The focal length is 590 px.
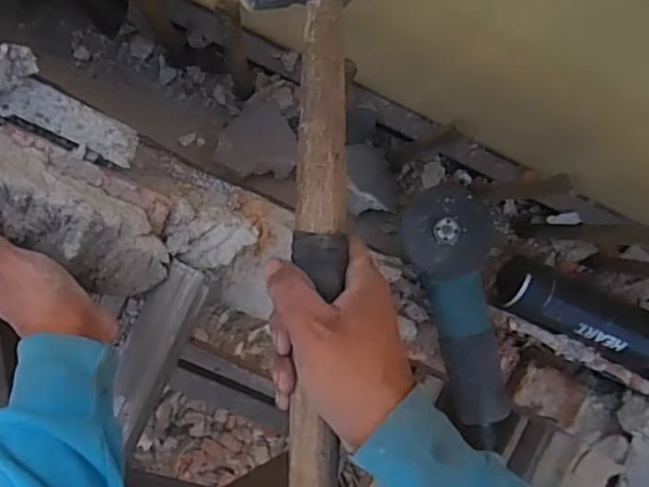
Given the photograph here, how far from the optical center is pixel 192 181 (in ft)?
1.759

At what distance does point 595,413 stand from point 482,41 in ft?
2.023

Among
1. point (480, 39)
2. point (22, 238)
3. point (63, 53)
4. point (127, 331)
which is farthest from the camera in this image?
point (480, 39)

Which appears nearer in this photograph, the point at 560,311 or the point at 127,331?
the point at 127,331

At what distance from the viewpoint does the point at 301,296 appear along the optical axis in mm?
315

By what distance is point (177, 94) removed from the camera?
2.453 ft

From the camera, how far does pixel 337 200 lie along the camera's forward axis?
338mm

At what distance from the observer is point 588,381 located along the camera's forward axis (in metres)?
0.876

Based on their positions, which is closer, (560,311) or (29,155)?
(29,155)

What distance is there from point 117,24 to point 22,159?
39.7 cm

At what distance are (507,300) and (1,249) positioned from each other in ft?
1.906

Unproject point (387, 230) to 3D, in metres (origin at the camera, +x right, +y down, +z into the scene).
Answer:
(0.081, -0.017, 0.774)

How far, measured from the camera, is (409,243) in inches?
26.90

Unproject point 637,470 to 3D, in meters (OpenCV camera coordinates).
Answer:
(0.398, 0.290, 0.770)

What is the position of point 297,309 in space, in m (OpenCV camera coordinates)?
(-0.014, 0.035, 0.313)

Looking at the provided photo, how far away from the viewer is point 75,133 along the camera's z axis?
434mm

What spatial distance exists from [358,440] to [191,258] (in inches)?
9.21

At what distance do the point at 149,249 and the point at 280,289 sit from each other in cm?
16.9

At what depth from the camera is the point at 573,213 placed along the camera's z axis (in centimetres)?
80.5

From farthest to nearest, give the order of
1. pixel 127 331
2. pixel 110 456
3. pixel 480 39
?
pixel 480 39, pixel 127 331, pixel 110 456

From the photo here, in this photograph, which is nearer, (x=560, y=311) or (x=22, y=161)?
(x=22, y=161)

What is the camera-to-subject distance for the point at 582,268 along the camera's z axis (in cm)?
81.4
